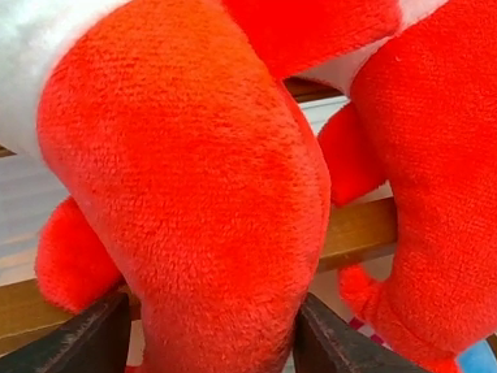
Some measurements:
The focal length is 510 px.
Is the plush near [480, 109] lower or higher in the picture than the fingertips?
Higher.

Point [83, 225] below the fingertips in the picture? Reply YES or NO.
NO.

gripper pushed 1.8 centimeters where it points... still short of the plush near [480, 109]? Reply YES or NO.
YES.

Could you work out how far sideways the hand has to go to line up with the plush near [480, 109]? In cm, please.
right by 7.7

